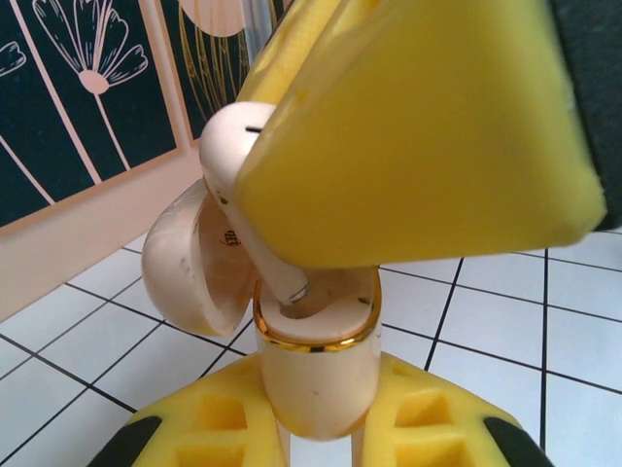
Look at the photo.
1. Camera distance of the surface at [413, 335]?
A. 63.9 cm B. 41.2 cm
B. 41.2 cm
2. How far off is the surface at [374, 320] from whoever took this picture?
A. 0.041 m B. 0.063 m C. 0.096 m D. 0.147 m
B. 0.063 m
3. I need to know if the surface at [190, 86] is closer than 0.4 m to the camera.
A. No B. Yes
A. No
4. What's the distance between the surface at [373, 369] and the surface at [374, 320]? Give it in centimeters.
1.0 cm
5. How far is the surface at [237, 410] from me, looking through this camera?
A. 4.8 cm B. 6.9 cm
B. 6.9 cm
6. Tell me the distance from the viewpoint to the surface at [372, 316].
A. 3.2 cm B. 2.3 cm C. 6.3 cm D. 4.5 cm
C. 6.3 cm
